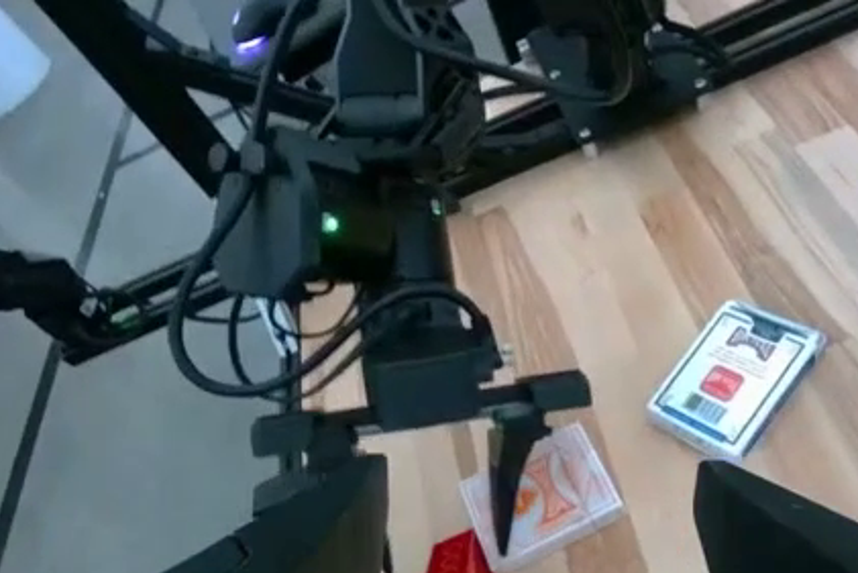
Query: How far must I push the gripper forward so the fingertips line up with the white card pack at pixel (541, 496), in millimetres? Number only.
Result: 270
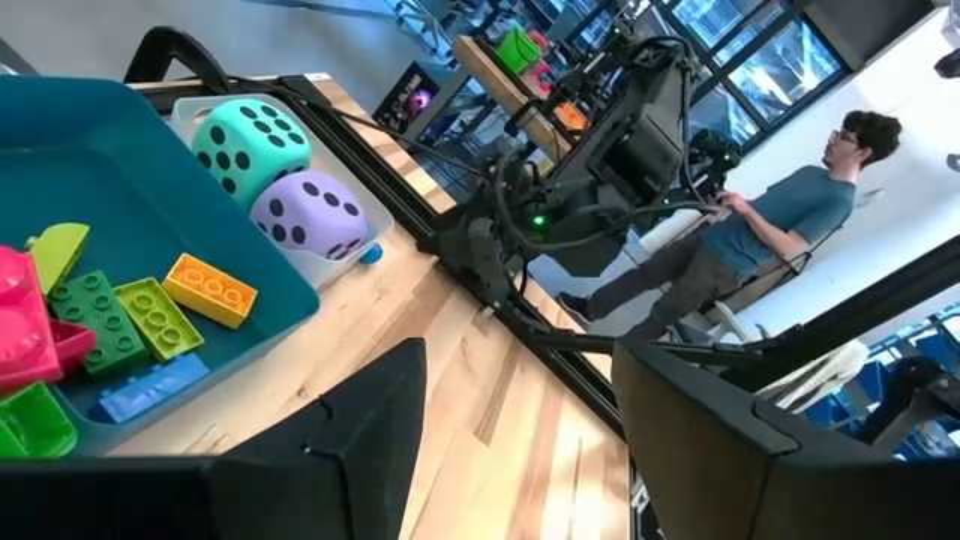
Query: How far must I push the gripper forward so the fingertips line up with the cyan die at pixel (248, 144), in millimetres? Number only.
Result: 359
